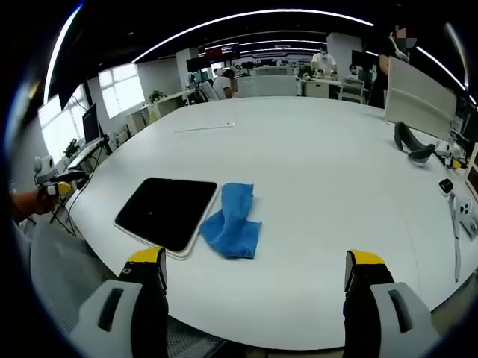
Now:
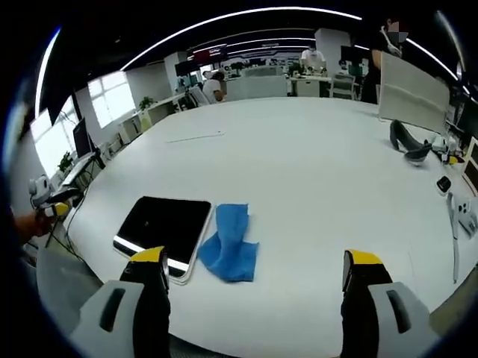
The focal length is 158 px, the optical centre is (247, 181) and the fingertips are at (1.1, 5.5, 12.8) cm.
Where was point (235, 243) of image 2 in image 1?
[239, 220]
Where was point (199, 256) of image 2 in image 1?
[201, 232]
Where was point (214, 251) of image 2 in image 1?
[217, 227]
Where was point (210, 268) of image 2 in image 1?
[211, 243]
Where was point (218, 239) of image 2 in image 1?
[222, 215]
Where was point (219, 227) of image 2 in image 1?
[224, 205]
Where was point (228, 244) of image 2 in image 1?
[231, 220]
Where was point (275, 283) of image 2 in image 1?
[276, 262]
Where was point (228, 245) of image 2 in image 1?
[232, 222]
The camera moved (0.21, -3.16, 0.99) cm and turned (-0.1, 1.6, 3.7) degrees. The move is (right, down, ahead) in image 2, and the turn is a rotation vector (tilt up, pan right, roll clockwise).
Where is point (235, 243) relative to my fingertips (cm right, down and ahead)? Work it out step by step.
Match in image 1: (239, 220)
Lens distortion: too large to triangulate
Depth ≈ 20.9 cm
Right of the camera ≈ -1.6 cm
Down from the camera ≈ 8.7 cm
From the fingertips = (right, down, depth) − fingertips = (-1.6, 8.7, 20.9) − (1.1, 5.5, 12.8) = (-2.7, 3.2, 8.1) cm
Between the fingers? no
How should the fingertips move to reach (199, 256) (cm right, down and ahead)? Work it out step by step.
Match in image 1: (201, 232)
Lens distortion: too large to triangulate
Depth ≈ 21.0 cm
Right of the camera ≈ -7.1 cm
Down from the camera ≈ 11.2 cm
From the fingertips = (right, down, depth) − fingertips = (-7.1, 11.2, 21.0) − (1.1, 5.5, 12.8) = (-8.2, 5.7, 8.2) cm
Between the fingers? no
